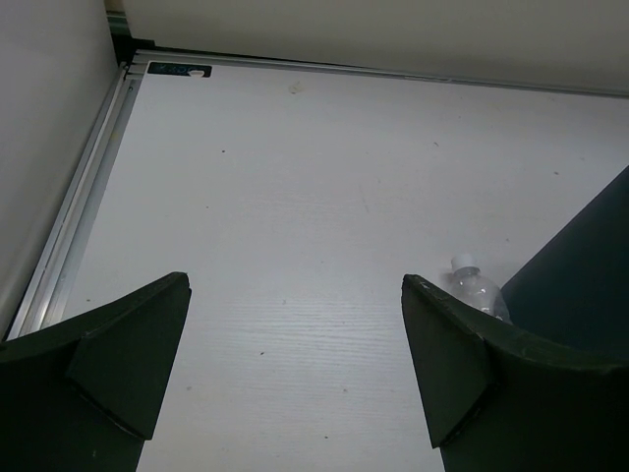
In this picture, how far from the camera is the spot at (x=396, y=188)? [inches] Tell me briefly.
Roughly 23.1 inches from the viewpoint.

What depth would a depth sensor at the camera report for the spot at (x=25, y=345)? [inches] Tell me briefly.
3.1 inches or so.

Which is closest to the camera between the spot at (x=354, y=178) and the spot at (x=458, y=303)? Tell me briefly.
The spot at (x=458, y=303).

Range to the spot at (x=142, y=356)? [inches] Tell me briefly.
Estimated at 4.4 inches.

